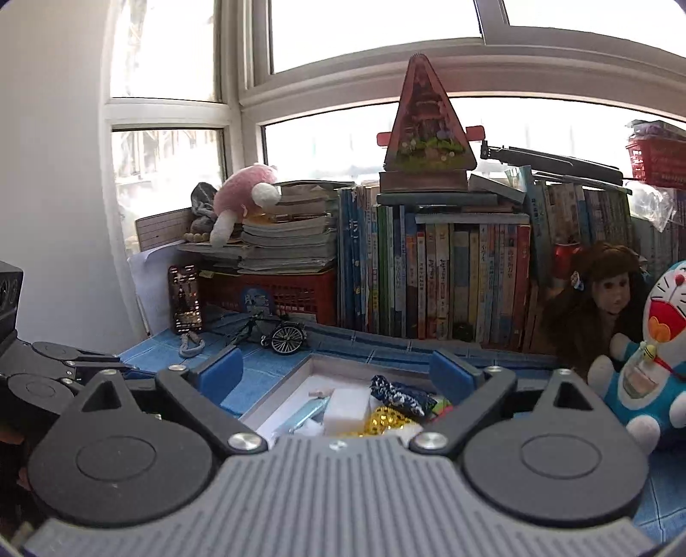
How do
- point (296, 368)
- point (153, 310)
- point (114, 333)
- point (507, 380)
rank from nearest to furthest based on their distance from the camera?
point (507, 380)
point (296, 368)
point (114, 333)
point (153, 310)

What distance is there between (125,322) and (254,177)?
429 mm

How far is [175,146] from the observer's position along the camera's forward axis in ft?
2.31

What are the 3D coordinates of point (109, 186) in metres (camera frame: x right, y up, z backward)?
(-0.482, 0.182, -0.525)

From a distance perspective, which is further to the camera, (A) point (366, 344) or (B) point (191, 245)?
(B) point (191, 245)

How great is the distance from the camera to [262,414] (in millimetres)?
398

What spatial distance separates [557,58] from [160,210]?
3.215 feet

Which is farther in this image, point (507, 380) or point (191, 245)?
point (191, 245)

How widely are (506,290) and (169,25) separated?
1.05 metres

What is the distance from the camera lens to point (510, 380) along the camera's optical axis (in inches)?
3.05

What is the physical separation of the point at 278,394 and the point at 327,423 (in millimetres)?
122

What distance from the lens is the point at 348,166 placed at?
0.79 meters

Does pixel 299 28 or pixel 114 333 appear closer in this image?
pixel 114 333

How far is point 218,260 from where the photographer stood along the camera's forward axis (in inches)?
28.24

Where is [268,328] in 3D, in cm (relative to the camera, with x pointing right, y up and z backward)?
(-14.7, -11.4, -64.3)

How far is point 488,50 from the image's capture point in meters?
0.50

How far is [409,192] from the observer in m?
0.55

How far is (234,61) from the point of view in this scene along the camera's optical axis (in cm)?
77.3

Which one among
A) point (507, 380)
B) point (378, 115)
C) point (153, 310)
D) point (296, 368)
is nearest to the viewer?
point (507, 380)

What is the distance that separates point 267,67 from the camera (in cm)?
80.0

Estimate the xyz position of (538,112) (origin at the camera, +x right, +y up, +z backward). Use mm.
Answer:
(442, 358, -540)

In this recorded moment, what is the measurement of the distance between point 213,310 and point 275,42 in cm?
82.0

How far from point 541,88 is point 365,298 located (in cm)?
59.9
